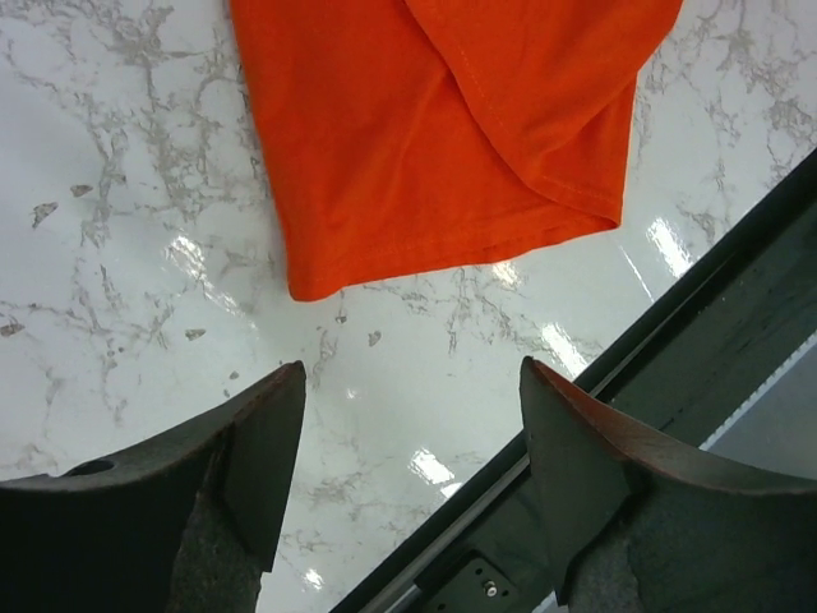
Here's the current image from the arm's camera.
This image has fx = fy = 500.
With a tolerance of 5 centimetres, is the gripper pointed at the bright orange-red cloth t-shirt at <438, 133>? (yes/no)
yes
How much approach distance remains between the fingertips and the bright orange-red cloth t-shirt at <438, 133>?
17.6 centimetres
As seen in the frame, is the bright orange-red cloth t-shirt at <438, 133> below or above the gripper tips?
above
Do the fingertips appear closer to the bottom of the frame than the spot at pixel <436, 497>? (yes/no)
no
